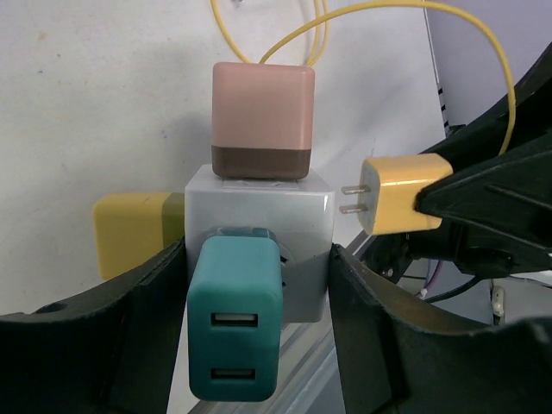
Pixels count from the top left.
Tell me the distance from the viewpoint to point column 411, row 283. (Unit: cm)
Approx. 47.2 centimeters.
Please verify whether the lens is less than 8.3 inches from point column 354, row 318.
Yes.
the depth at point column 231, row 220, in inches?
Approx. 5.0 inches.
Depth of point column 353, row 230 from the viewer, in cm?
Approx. 37.6 centimeters.
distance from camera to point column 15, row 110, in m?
Approx. 0.168 meters.
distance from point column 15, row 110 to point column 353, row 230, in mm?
Approx. 309 millimeters.
